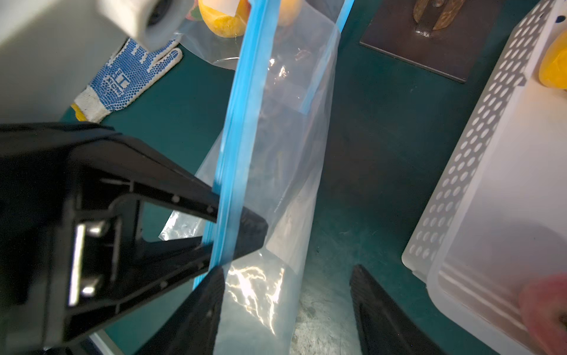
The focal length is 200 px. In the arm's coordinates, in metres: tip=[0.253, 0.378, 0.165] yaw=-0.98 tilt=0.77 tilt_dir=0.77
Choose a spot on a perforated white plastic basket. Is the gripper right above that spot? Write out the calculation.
Perforated white plastic basket: at (489, 239)
Spot straight below the gripper: (306, 251)
Gap right in the image: about 0.191 m
Gap up in the image: about 0.016 m
Image right, in the arm's axes = (cos(yaw), sin(yaw)) = (cos(-0.98), sin(-0.98)) = (0.557, -0.830)
Image up, in the arm's axes = (-sin(yaw), cos(yaw)) = (0.830, 0.557)
Move = gap right * image right + gap up * image up = 0.191 * (0.557, -0.830) + 0.016 * (0.830, 0.557) = (0.120, -0.150) m
Target = tip + move = (0.253, 0.378) + (0.120, -0.150) = (0.373, 0.228) m
Distance to move = sqrt(0.120^2 + (-0.150)^2) = 0.192 m
Lined up (within 0.02 m)? 0.192 >= 0.02, so no
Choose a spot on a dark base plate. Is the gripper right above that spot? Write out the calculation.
Dark base plate: at (446, 53)
Spot straight below the gripper: (306, 251)
Gap right in the image: about 0.189 m
Gap up in the image: about 0.231 m
Image right, in the arm's axes = (cos(yaw), sin(yaw)) = (cos(-0.98), sin(-0.98)) = (0.557, -0.830)
Image up, in the arm's axes = (-sin(yaw), cos(yaw)) = (0.830, 0.557)
Move = gap right * image right + gap up * image up = 0.189 * (0.557, -0.830) + 0.231 * (0.830, 0.557) = (0.297, -0.028) m
Target = tip + move = (0.253, 0.378) + (0.297, -0.028) = (0.550, 0.350) m
Distance to move = sqrt(0.297^2 + (-0.028)^2) = 0.298 m
Lined up (within 0.02 m)? 0.298 >= 0.02, so no
